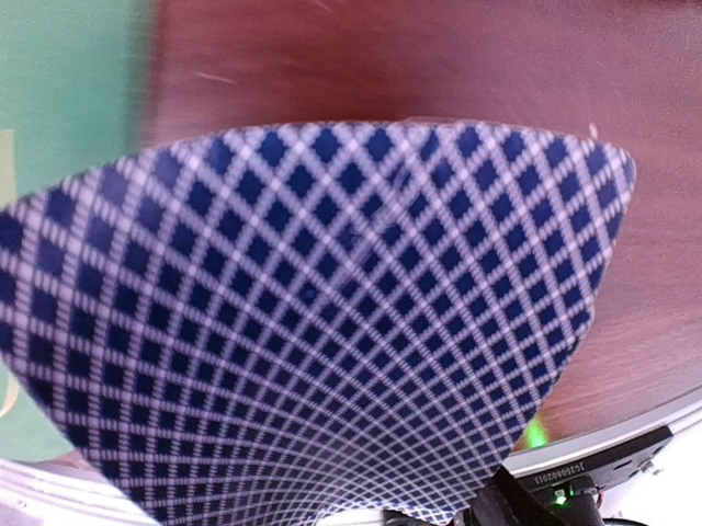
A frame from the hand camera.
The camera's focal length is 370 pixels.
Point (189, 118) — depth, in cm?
About 6.5 centimeters.
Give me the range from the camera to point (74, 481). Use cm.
About 16.0 centimeters.
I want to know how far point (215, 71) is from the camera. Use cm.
About 6.1 centimeters.
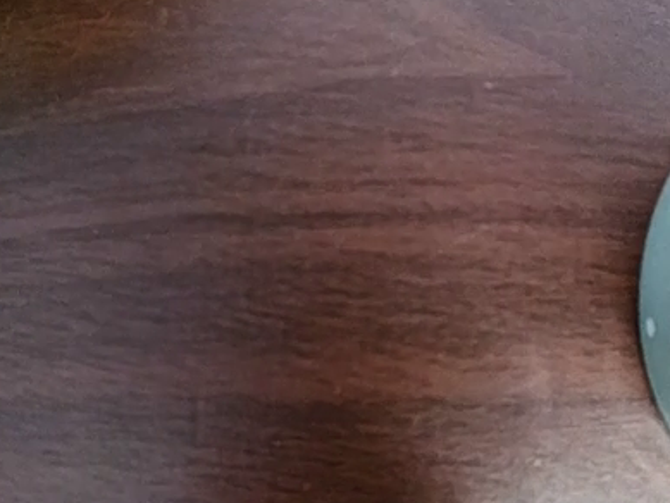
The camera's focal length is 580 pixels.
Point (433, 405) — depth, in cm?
About 8.8 centimeters.
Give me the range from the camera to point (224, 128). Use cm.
About 9.0 centimeters.
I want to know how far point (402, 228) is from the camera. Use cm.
About 8.9 centimeters.
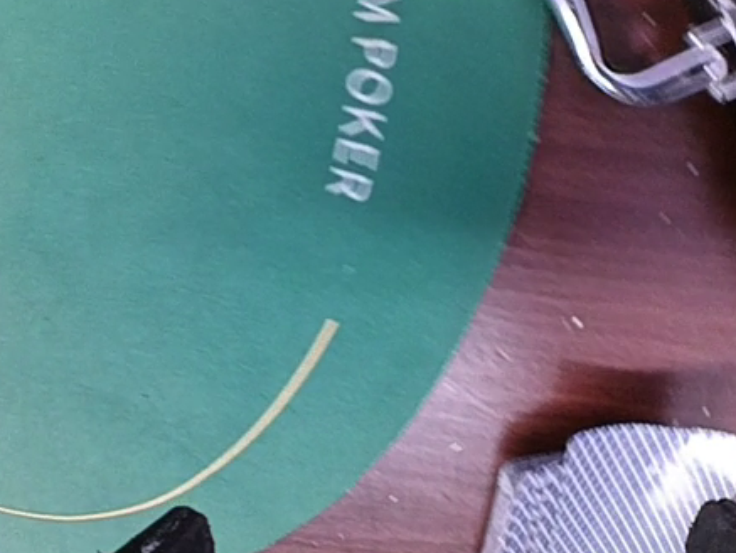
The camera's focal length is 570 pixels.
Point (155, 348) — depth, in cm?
About 18.8 centimeters.
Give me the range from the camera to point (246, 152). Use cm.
About 16.6 centimeters.
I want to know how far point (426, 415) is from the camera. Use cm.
About 18.3 centimeters.
